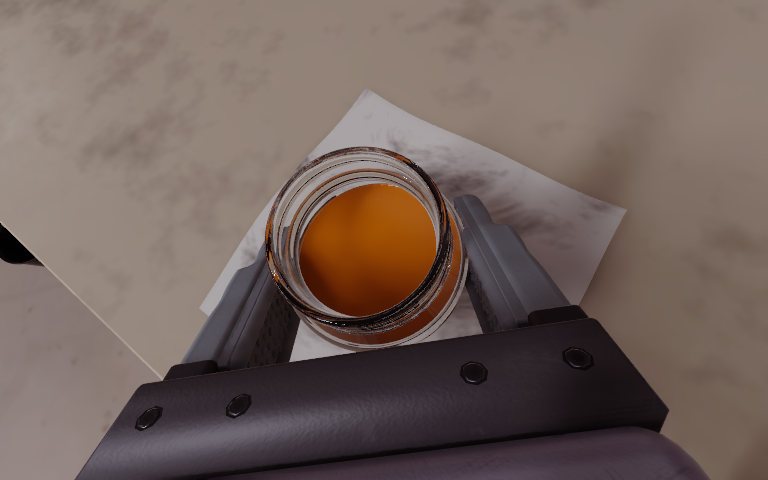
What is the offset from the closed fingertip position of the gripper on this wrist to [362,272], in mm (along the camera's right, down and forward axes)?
(-5, 14, -19)

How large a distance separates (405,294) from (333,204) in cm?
5.0

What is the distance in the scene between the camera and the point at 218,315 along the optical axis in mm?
102

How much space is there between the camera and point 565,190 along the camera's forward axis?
0.214 m

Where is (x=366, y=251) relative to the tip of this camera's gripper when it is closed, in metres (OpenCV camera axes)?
(-0.004, 0.005, -0.017)

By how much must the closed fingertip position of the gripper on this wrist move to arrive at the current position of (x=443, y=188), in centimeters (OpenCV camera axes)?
(4.4, -3.4, 7.1)

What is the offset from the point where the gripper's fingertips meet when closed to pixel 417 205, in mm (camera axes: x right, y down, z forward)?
(17, -14, -15)

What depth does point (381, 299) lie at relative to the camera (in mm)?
131

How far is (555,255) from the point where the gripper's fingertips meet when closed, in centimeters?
11.9

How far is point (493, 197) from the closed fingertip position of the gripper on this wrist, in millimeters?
103

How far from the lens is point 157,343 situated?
21.9cm

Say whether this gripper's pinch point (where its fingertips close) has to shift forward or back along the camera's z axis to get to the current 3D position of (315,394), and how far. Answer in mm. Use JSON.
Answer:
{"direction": "back", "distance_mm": 93}

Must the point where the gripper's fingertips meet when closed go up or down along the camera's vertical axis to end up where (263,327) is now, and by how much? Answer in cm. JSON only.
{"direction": "down", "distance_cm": 2.8}

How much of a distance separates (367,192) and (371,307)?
4.9 cm

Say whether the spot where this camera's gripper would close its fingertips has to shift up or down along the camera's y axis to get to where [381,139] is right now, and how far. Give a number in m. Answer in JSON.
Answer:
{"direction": "up", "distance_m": 0.072}

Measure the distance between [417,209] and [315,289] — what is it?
0.053 meters

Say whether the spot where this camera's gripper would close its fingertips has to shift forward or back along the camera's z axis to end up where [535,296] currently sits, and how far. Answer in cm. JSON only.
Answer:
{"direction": "back", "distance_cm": 7.0}

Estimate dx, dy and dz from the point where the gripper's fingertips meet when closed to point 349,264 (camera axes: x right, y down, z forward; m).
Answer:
(-0.011, 0.011, -0.017)

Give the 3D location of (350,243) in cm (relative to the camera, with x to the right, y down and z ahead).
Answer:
(-1.4, 0.1, 13.9)

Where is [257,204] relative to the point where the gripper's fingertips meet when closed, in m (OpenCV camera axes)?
(-0.088, -0.025, 0.087)
